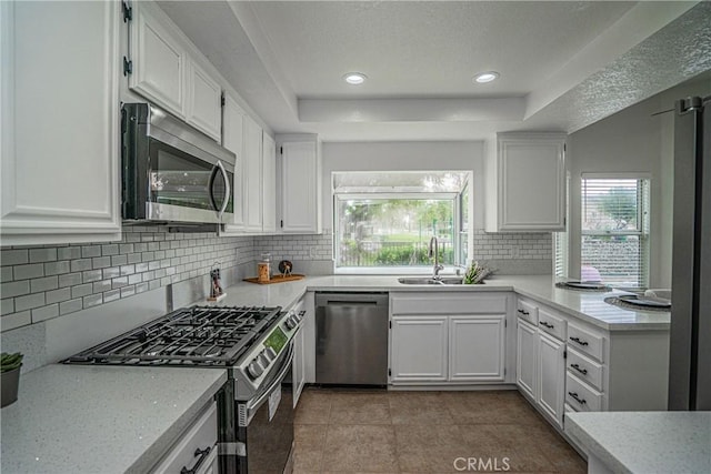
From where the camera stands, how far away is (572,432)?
82 centimetres

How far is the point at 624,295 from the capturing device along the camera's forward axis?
2.39 metres

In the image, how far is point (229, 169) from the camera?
6.35 ft

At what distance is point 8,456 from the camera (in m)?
0.71

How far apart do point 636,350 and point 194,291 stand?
2566 millimetres

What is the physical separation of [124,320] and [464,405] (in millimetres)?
2411

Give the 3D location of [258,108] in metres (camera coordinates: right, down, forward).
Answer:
(-0.73, -0.96, 2.62)

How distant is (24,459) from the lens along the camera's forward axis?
2.31 ft

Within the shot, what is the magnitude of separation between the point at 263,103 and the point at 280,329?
5.44 feet

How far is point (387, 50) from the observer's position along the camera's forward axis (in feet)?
6.96

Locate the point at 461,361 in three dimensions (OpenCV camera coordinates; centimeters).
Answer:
(89, 104, 294)

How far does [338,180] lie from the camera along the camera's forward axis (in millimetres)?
3854

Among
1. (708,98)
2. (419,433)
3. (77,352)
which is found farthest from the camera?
(419,433)

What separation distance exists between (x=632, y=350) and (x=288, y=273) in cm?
267

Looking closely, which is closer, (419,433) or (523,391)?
(419,433)

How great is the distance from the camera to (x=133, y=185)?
3.77 feet

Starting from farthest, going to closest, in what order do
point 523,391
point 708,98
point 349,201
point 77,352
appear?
point 349,201 > point 523,391 > point 77,352 > point 708,98

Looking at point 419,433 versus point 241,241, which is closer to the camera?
point 419,433

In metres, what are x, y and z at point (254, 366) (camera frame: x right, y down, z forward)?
(-0.36, 0.47, 1.26)

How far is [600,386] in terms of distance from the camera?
6.26ft

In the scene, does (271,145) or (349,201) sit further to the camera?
(349,201)

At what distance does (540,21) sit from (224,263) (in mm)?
2643

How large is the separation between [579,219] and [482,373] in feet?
6.59
